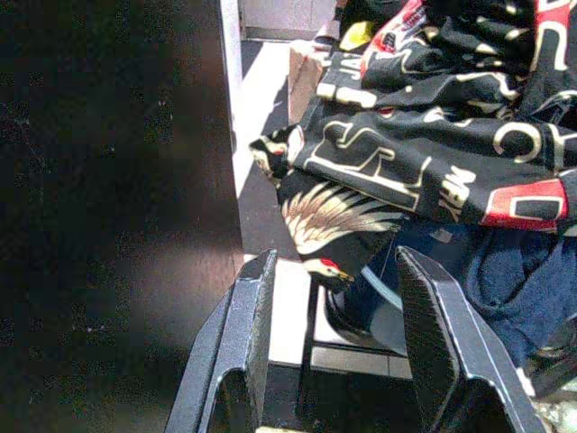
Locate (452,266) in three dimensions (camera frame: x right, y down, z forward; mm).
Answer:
(110, 36, 256)

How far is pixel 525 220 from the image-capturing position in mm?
207

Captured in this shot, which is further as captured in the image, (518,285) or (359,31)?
(359,31)

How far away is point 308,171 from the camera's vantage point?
0.29 m

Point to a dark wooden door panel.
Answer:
(107,198)

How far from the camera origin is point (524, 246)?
0.23m

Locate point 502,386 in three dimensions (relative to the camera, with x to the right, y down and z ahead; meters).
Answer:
(0.036, 0.030, 0.064)

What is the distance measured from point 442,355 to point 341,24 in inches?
15.96

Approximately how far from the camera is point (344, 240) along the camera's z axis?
0.28 meters

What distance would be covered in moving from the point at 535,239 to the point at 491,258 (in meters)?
0.03

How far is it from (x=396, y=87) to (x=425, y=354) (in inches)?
9.33

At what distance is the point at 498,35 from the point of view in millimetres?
233

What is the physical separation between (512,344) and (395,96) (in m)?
0.18

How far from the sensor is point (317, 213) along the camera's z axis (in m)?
0.29

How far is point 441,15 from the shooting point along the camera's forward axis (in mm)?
267

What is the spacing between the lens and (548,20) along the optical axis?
8.15 inches

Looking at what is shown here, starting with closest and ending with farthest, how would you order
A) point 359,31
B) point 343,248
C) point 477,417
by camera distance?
1. point 477,417
2. point 343,248
3. point 359,31

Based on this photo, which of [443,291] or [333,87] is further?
[333,87]
